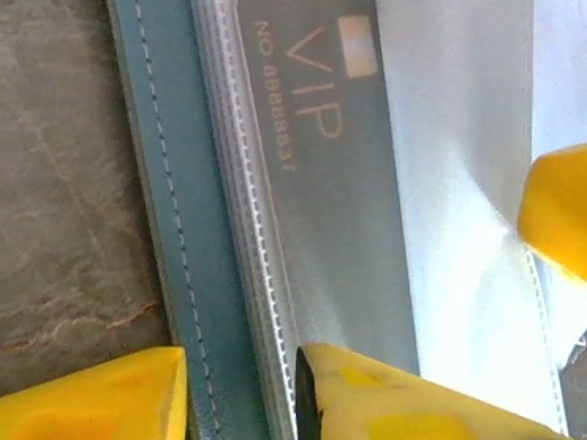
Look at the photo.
To line the gripper up with the small teal folding card holder seen at column 155, row 165, it should move 1 centimetre to the left and 3 centimetres up.
